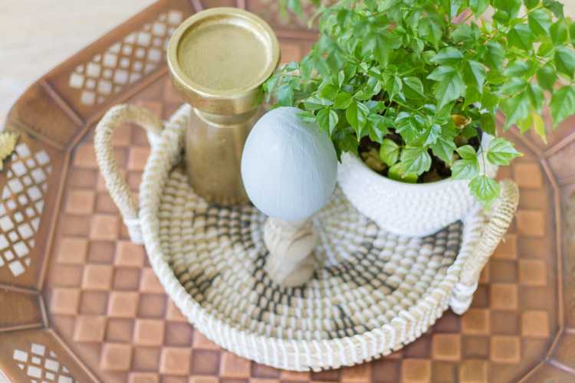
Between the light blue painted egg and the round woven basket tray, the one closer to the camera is the light blue painted egg.
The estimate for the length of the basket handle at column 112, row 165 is 5 inches.
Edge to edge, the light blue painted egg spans 3 inches.
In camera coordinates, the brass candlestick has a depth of 28 inches.
